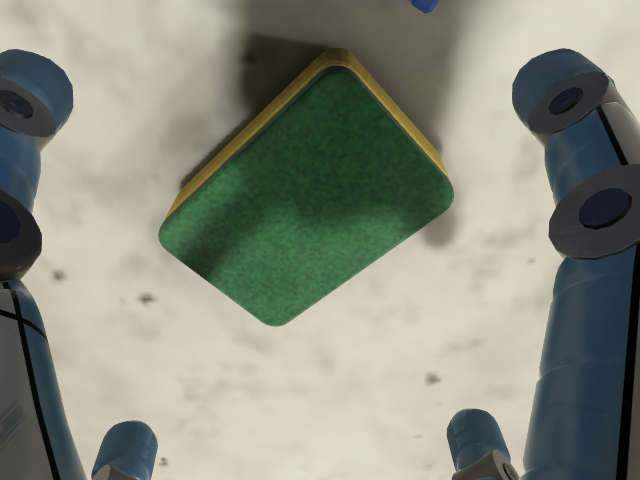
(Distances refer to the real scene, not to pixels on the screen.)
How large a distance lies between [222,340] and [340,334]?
0.199 feet

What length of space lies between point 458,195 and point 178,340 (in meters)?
0.157

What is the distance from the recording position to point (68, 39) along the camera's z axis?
0.586 feet

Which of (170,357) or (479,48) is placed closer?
(479,48)

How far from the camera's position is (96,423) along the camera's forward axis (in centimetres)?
30.0

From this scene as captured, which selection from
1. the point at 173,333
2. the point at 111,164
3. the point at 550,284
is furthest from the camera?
the point at 173,333

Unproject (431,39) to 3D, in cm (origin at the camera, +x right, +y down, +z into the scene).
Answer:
(3.9, -7.0, 17.6)

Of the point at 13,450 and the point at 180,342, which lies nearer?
the point at 13,450

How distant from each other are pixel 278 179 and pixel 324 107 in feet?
0.097

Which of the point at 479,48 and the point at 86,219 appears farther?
the point at 86,219

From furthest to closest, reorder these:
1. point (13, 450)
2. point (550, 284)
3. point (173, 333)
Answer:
point (173, 333) > point (550, 284) > point (13, 450)

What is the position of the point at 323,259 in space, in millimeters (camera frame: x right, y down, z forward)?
(1, 7, 190)

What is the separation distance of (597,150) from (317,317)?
19.1 cm

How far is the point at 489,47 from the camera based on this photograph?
0.177 metres

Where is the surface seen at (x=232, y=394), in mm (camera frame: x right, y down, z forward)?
(-49, 87, 283)

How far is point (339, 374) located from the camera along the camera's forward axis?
0.272 meters

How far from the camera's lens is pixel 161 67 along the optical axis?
0.183 m

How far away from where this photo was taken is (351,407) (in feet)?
0.941

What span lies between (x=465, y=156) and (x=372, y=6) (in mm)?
67

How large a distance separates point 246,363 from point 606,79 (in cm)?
22.7

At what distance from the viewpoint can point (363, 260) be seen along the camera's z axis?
19.0cm

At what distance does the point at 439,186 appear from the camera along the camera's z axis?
0.172m

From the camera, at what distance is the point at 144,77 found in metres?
0.185
